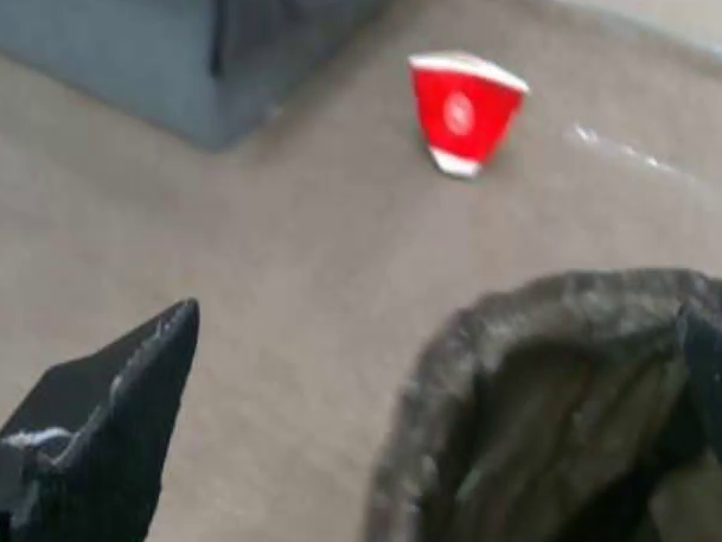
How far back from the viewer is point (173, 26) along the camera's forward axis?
0.68 meters

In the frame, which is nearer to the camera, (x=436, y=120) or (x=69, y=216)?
(x=69, y=216)

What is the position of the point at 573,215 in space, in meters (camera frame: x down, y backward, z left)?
(-0.054, -0.778, -0.284)

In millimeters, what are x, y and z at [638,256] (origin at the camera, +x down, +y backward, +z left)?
(-13, -742, -356)

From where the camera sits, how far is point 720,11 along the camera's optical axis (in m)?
1.16

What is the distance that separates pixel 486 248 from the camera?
2.334ft

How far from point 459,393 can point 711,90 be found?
3.586 feet

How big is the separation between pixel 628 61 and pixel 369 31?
0.50 m

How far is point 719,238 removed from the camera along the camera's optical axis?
2.578ft

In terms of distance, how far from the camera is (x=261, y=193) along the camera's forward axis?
2.387 ft

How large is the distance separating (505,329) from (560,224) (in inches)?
21.91

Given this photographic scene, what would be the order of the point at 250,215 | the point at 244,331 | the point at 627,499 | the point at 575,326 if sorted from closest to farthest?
1. the point at 575,326
2. the point at 627,499
3. the point at 244,331
4. the point at 250,215

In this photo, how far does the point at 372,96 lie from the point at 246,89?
224 mm

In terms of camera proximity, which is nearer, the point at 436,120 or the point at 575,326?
the point at 575,326

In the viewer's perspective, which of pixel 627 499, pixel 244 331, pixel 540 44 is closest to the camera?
pixel 627 499

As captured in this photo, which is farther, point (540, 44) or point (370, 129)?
point (540, 44)

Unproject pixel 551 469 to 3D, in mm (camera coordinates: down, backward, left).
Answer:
(83, -319, -107)

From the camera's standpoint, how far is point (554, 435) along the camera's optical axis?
30.4cm

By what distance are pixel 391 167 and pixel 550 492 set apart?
0.51 m

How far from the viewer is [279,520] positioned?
469 mm

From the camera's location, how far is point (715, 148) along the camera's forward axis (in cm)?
94.7

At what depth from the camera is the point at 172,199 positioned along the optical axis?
27.39 inches
